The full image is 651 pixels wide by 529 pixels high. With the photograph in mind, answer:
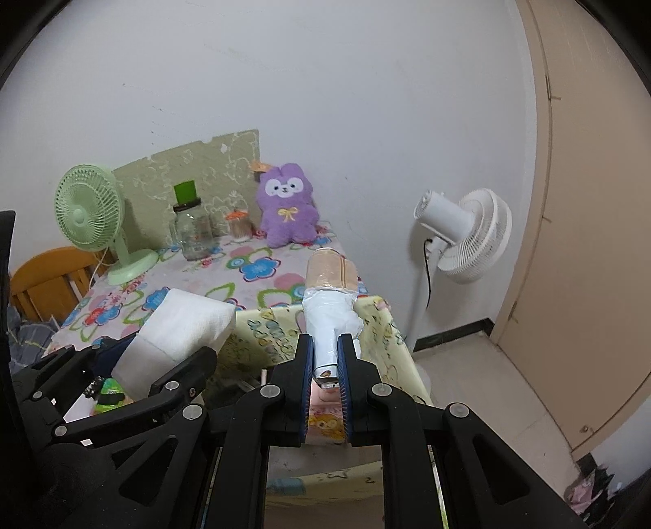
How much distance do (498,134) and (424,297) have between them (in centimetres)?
71.4

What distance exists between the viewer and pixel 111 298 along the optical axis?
0.432 metres

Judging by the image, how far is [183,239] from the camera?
1.695 ft

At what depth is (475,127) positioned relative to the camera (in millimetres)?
617

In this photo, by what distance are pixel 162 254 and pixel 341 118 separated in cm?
62.7

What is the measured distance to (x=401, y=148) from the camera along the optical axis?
0.637 m

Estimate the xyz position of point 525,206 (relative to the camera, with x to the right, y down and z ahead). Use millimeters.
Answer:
(867, -309, 781)

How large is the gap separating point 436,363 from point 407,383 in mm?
1108

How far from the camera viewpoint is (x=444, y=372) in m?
1.029

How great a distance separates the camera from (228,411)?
0.232ft

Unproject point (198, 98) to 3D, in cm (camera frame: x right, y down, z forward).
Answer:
(-32.6, -47.0, 46.4)

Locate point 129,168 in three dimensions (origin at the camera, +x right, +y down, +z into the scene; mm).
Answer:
(-555, -316, 506)

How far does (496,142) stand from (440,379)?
40.42 inches

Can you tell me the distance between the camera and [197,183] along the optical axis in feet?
1.923

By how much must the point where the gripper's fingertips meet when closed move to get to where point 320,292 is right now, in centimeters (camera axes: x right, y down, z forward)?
(-0.3, -2.8, 2.1)

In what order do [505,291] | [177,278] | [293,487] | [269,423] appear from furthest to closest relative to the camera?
[505,291], [177,278], [293,487], [269,423]

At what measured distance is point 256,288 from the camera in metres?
0.429

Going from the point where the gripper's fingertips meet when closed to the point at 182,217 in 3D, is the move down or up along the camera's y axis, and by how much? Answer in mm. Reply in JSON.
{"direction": "up", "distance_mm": 177}

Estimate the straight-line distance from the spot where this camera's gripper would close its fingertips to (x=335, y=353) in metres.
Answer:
0.014

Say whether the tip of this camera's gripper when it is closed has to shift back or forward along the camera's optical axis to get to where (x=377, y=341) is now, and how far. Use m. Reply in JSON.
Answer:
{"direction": "forward", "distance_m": 0.081}

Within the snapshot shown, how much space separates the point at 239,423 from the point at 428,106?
0.831 meters

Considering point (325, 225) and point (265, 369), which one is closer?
point (265, 369)

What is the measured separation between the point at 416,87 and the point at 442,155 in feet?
0.770

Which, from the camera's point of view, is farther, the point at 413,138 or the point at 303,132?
the point at 413,138

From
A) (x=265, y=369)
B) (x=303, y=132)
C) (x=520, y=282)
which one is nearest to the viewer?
(x=265, y=369)

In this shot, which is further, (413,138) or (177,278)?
(413,138)

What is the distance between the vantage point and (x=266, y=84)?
48.8 cm
